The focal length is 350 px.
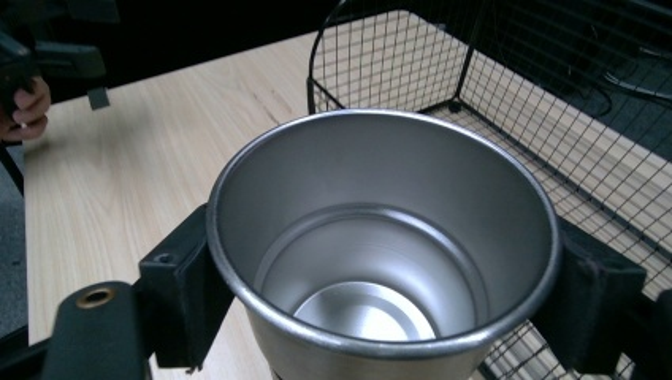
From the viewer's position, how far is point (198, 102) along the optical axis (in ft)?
1.456

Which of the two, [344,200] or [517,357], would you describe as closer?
[344,200]

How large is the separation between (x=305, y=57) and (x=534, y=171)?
1.139 ft

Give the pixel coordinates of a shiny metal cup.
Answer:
[381,262]

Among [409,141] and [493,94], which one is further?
[493,94]

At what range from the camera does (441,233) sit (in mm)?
108

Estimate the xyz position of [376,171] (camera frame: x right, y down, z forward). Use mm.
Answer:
(12, -5, 105)

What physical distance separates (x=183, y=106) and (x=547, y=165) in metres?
0.433

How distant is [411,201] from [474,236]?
22mm

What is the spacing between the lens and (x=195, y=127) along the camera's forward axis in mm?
410

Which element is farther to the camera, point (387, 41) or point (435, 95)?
point (387, 41)

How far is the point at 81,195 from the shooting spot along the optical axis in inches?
13.49

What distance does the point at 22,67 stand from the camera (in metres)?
0.260

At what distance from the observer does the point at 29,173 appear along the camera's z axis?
0.361m

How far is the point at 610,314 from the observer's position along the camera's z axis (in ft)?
0.204

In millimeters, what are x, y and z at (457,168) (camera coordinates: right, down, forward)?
(33, -6, 93)

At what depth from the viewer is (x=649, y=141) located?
54.62 inches

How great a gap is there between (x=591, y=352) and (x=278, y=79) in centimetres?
46.9
